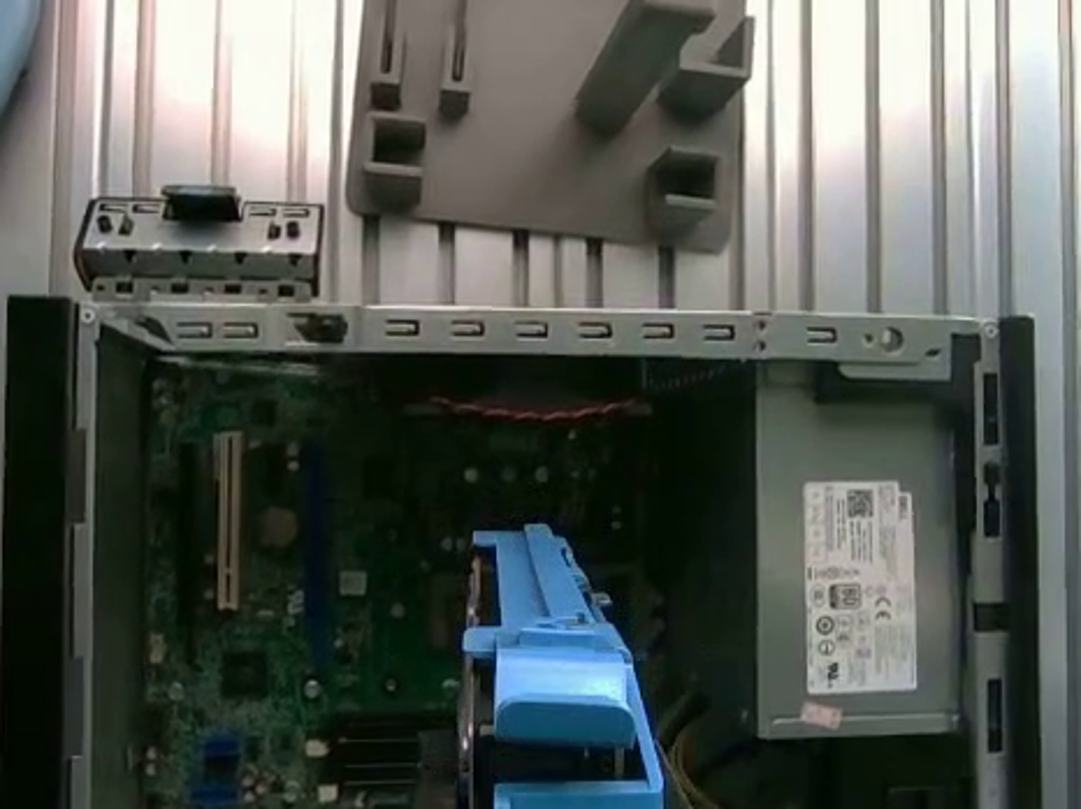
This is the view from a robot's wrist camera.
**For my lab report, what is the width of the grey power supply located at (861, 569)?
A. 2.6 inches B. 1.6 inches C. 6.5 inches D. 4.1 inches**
D

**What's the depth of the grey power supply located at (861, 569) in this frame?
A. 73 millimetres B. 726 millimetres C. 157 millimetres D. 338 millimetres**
D

